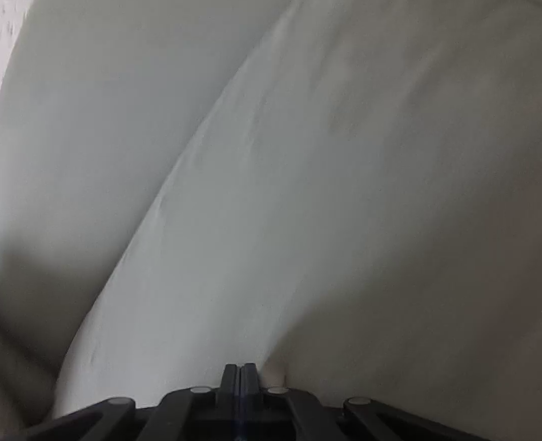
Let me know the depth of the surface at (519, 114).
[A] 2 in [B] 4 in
[B] 4 in
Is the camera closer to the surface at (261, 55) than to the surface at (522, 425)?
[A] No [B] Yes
[A] No
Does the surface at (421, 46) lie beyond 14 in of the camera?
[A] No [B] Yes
[A] No
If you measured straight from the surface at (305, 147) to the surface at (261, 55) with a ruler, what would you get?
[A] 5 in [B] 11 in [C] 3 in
[A] 5 in
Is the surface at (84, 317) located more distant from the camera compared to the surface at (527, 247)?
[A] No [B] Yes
[B] Yes
